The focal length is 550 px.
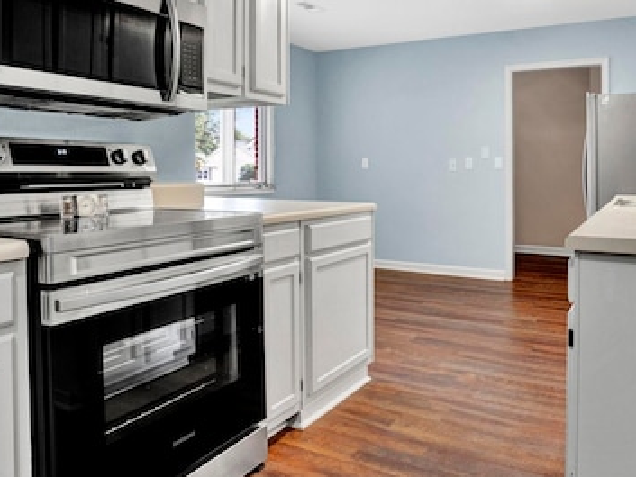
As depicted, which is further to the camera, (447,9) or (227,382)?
(447,9)

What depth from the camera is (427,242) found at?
5.51m

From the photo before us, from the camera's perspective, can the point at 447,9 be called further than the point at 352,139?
No

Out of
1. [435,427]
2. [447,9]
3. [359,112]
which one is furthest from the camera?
[359,112]

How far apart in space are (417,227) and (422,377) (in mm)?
2877

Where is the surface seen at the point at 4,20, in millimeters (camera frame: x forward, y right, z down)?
(1557, -852, -605)

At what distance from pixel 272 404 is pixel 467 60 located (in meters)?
4.08

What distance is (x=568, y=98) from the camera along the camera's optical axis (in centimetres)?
615

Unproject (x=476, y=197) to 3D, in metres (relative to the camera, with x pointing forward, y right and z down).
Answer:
(5.17, 1.56, -0.41)

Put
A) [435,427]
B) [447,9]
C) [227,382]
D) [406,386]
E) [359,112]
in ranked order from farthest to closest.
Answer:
[359,112] > [447,9] > [406,386] > [435,427] > [227,382]

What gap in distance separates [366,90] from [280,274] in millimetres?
4006

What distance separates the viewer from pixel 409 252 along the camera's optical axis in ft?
18.5

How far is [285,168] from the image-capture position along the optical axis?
5627 mm

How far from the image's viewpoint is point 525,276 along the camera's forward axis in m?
5.29

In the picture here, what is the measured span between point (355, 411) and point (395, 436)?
28 cm

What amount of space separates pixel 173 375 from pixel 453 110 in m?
4.25

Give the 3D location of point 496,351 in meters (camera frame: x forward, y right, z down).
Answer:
(3.17, 1.05, 0.66)

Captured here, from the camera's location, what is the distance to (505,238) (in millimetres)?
5040

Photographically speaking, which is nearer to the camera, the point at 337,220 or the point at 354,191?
the point at 337,220

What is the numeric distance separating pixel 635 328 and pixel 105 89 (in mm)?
1698

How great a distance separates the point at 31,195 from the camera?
1.90m

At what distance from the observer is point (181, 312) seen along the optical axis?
1.72 meters

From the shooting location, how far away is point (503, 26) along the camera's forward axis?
470 centimetres
